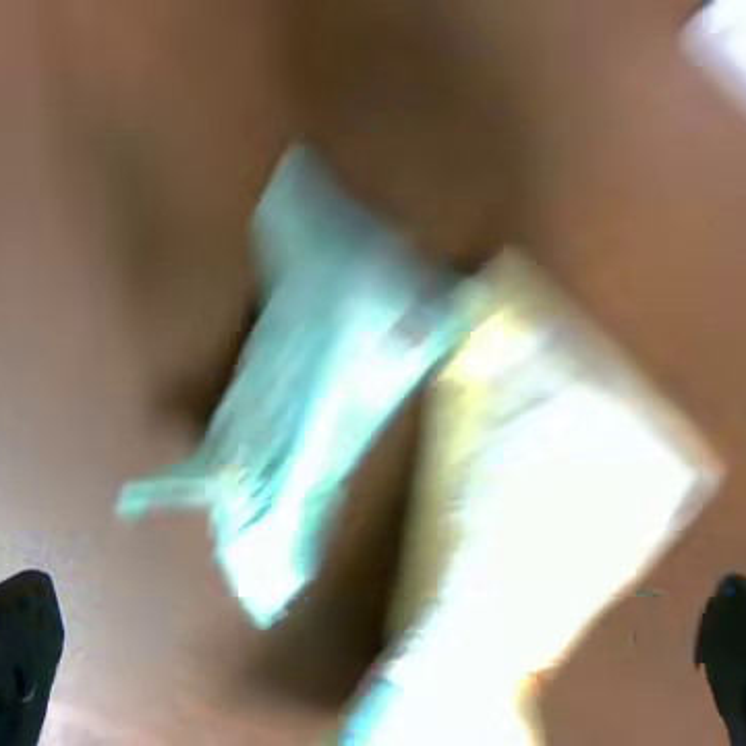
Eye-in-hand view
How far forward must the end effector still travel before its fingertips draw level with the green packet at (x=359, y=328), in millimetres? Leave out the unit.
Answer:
152
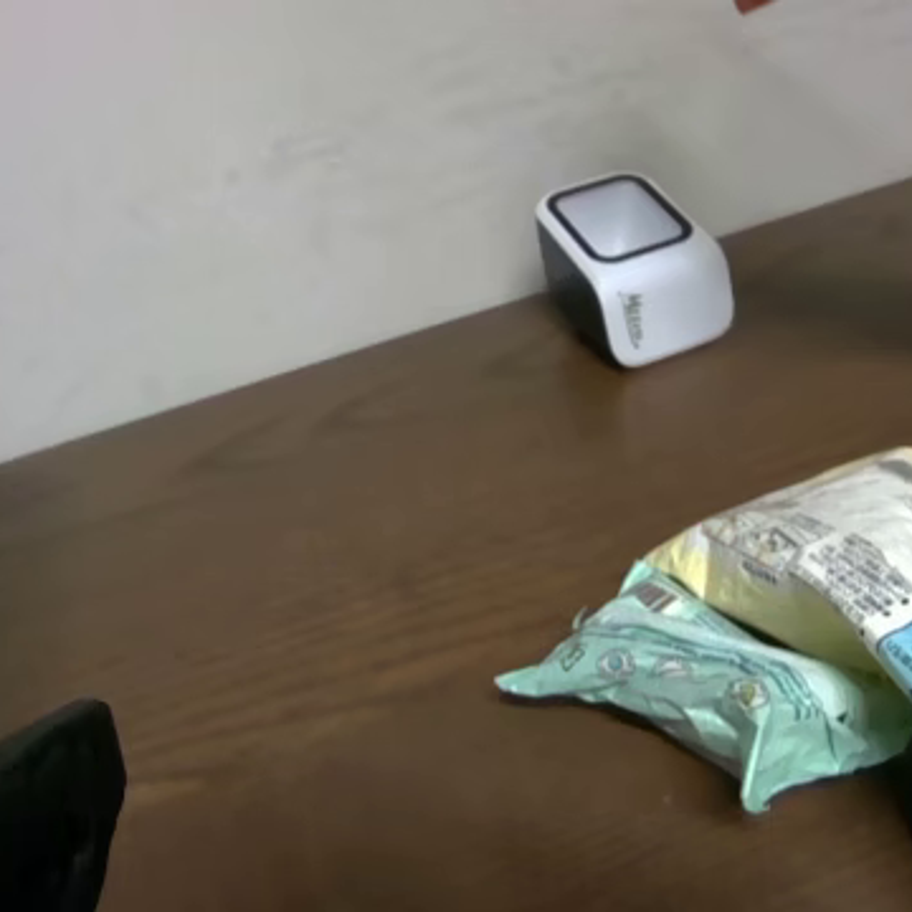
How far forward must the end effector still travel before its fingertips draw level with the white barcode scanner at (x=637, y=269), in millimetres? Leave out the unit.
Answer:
407
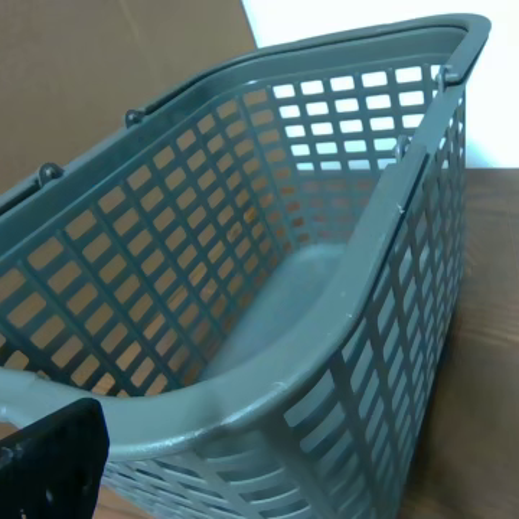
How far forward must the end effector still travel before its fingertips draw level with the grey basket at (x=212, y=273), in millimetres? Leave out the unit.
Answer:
360
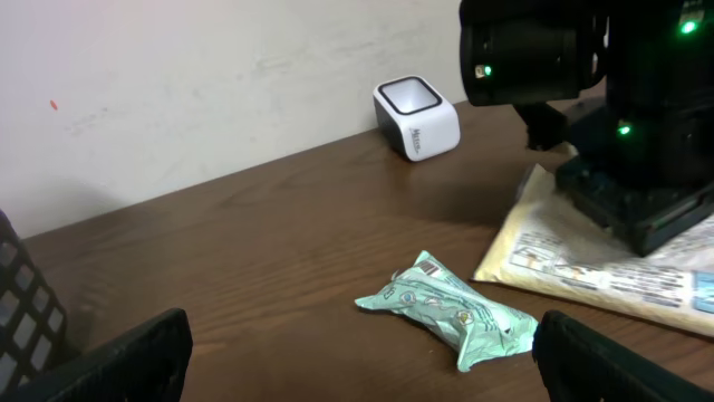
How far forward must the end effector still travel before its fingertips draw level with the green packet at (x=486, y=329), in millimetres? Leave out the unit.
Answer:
109
